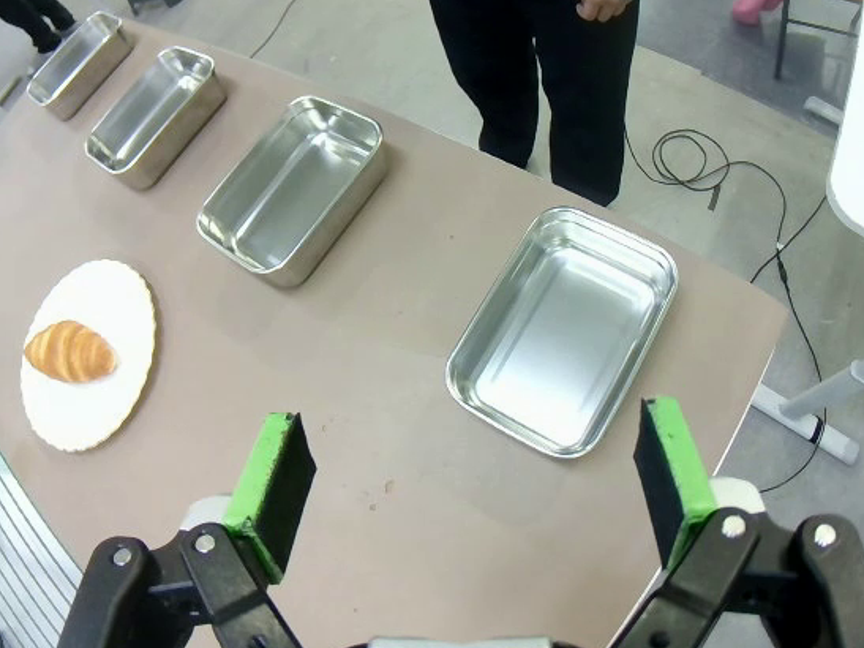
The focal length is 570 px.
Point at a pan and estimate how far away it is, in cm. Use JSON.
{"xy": [563, 331], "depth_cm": 47.5}
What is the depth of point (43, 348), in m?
0.512
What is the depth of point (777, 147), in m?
1.483
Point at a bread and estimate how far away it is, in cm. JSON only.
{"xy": [71, 351], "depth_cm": 50.6}
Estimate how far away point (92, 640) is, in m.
0.067
